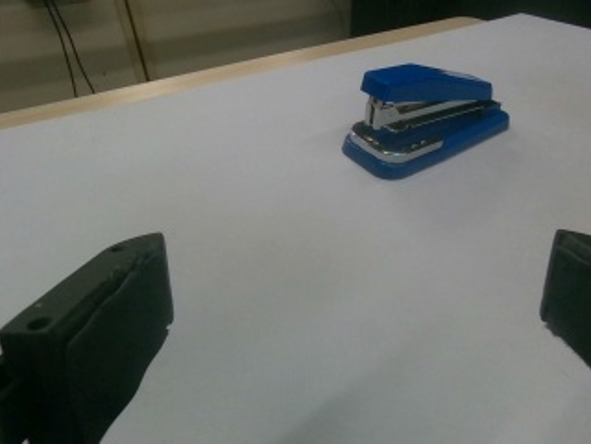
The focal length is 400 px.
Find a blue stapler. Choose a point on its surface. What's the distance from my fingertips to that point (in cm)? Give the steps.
Where the fingertips would meet: pixel (350, 248), depth ≈ 11.4 cm
Blue stapler: pixel (434, 113), depth ≈ 28.1 cm
Ahead = object depth − fingertip depth = 28.1 − 11.4 = 16.7 cm
Right of the fingertips ≈ 7.4 cm
Down from the fingertips ≈ -8.3 cm
Distance = √(ahead² + right² + down²) = √(16.7² + 7.4² + (-8.3)²) = 20.1 cm
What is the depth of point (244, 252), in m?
0.21
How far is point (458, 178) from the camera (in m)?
0.26
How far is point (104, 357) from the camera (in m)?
0.06
